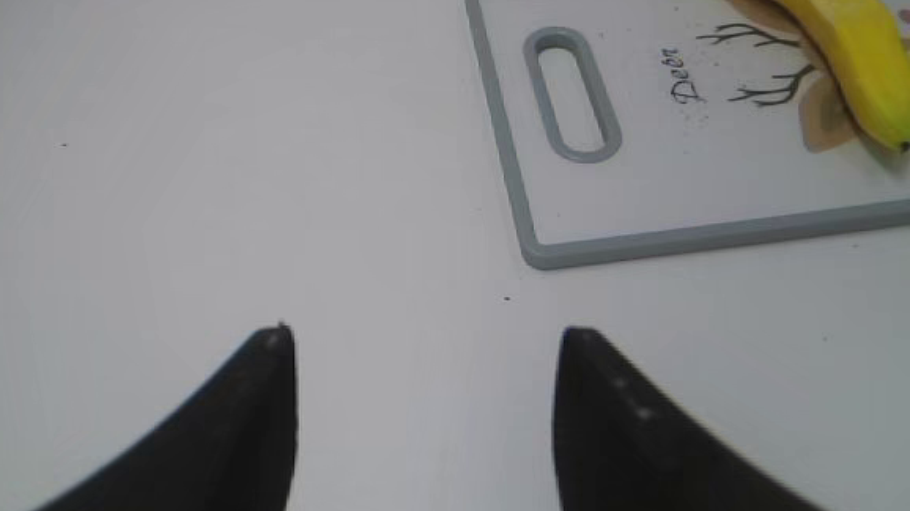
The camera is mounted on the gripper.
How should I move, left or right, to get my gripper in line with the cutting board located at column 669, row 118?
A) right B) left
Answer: A)
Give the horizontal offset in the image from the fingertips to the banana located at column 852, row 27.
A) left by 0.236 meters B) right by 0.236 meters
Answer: B)
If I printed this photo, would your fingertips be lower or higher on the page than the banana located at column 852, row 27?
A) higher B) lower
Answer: B)
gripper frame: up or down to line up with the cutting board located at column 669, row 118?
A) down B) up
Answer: A)
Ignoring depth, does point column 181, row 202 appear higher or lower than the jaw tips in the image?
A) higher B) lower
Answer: A)
